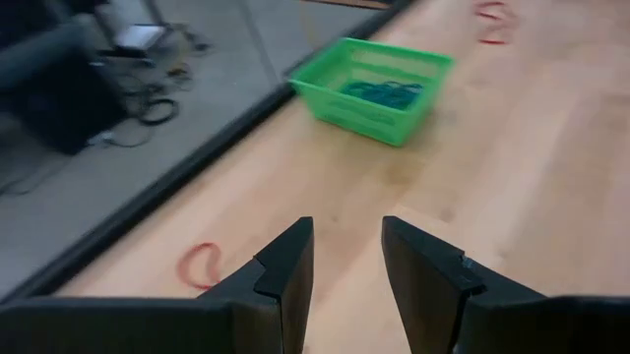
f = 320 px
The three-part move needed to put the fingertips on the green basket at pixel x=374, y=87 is 2 in right, 1 in up and 13 in forward.
